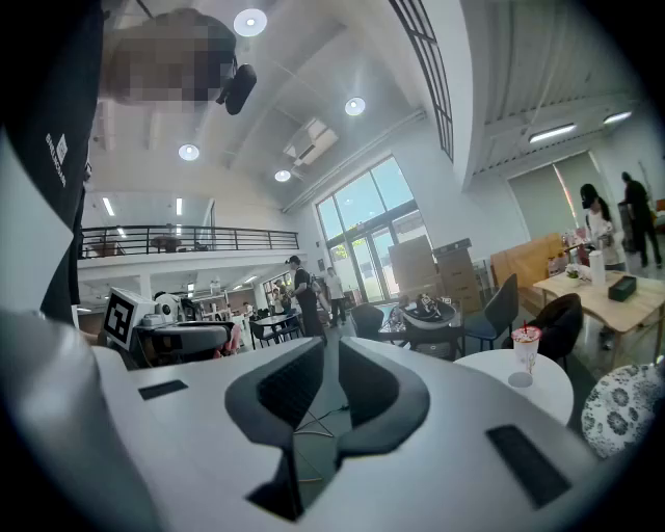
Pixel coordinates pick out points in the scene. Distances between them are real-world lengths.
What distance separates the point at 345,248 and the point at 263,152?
4317 millimetres

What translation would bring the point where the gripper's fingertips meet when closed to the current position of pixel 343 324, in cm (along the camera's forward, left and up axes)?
(376.1, -24.9, -161.1)

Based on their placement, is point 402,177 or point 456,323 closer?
point 456,323

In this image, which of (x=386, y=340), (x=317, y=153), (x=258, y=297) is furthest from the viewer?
(x=258, y=297)

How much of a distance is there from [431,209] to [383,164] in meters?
2.197

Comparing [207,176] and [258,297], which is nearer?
[207,176]

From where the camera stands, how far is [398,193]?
14.036 feet

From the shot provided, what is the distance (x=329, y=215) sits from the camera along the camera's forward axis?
5.811 meters

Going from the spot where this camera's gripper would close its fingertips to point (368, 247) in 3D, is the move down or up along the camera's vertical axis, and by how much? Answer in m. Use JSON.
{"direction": "up", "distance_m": 0.455}

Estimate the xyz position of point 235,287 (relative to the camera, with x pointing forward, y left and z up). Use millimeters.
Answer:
(6313, 4429, -1215)

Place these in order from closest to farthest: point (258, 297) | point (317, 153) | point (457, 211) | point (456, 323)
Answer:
point (456, 323) < point (457, 211) < point (317, 153) < point (258, 297)

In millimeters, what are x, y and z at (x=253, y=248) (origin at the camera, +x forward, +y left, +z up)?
(4919, 2722, 384)

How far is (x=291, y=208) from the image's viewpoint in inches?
242.85

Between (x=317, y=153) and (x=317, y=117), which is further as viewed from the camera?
(x=317, y=153)

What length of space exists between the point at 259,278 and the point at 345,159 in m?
5.920

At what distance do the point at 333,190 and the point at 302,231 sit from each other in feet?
6.581

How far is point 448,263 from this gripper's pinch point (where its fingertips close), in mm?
2967

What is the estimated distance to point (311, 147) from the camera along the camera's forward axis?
3.623 metres

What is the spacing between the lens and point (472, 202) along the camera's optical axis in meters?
2.854

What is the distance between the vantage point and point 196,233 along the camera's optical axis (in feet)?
11.998

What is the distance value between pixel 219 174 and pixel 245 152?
4.177 feet

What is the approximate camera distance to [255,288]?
690.4cm

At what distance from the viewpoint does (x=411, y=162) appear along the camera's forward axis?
12.074 feet

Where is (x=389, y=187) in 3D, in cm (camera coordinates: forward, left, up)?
(444.8, -170.1, 224.9)

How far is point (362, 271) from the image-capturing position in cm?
514.3

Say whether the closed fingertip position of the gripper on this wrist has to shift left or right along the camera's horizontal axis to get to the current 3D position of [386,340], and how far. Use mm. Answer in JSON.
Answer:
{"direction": "right", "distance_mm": 408}

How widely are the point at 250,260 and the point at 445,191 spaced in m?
5.907
